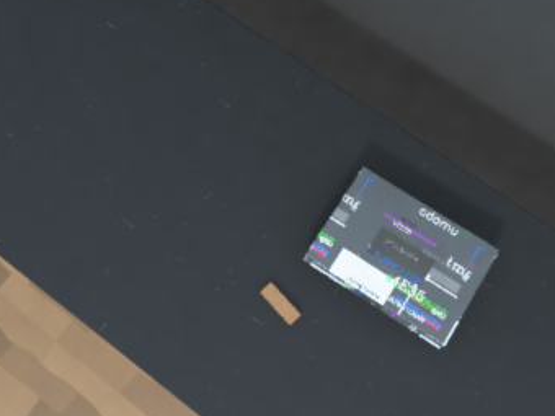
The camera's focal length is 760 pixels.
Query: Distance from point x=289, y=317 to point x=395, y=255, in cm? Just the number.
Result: 17
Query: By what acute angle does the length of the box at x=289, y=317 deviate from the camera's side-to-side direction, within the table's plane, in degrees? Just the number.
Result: 47
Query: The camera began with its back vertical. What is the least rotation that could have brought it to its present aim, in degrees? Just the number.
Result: 75
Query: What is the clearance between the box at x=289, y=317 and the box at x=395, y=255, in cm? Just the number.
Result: 6
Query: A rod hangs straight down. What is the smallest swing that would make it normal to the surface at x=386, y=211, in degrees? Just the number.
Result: 0
